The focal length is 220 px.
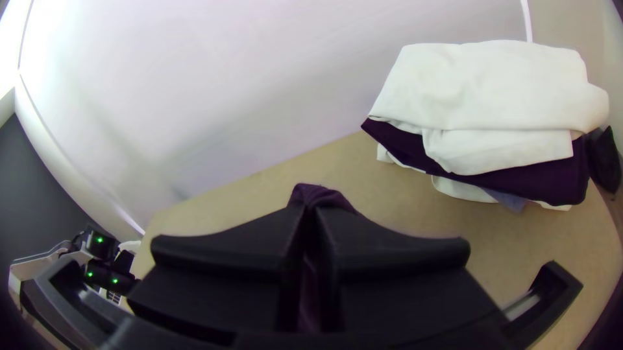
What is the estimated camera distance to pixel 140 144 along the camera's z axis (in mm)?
608

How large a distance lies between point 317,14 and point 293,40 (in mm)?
76

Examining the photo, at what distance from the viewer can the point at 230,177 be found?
688 mm

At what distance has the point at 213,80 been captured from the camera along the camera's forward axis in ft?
1.62

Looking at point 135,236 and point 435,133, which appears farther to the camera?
point 135,236

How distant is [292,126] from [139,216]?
3.281ft

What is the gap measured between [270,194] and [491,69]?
0.45 m

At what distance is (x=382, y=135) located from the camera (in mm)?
296

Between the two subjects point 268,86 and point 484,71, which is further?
point 268,86

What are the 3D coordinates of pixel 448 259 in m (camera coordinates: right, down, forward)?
(0.029, 0.024, 0.037)

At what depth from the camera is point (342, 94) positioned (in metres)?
0.51

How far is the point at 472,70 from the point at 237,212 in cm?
50.8

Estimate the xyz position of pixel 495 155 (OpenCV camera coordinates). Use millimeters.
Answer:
(186, 7, 170)

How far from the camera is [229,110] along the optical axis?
544 millimetres

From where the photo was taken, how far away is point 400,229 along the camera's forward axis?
0.27 metres

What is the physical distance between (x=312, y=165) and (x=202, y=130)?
344 mm

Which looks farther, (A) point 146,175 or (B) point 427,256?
(A) point 146,175

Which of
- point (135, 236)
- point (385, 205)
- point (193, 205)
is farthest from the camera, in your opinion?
point (135, 236)

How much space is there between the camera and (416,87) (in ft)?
0.81

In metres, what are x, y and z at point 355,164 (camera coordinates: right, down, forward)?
(0.081, 0.029, 0.405)

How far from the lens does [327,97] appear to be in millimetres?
519

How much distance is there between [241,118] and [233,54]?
172 millimetres

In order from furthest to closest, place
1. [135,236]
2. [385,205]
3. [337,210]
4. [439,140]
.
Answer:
[135,236]
[385,205]
[439,140]
[337,210]
